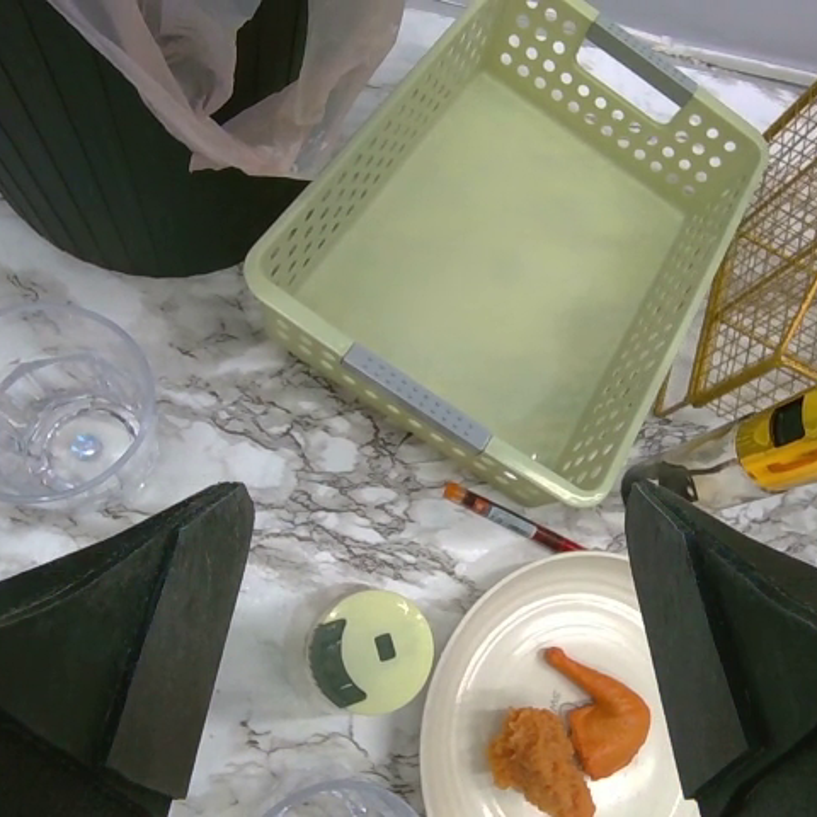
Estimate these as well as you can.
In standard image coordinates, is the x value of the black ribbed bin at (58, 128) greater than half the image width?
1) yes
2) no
2
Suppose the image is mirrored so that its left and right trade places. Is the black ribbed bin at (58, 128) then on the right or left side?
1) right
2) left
1
